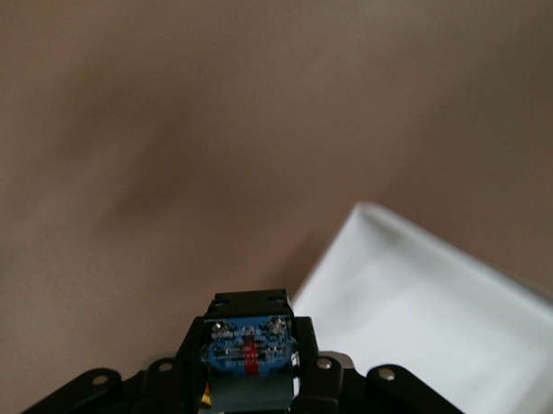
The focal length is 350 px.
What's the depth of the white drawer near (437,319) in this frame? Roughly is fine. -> 379 mm
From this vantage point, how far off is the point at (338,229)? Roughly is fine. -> 380 mm
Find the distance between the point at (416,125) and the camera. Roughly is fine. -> 365 mm
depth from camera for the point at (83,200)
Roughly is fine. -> 372 mm
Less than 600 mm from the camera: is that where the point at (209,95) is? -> Yep
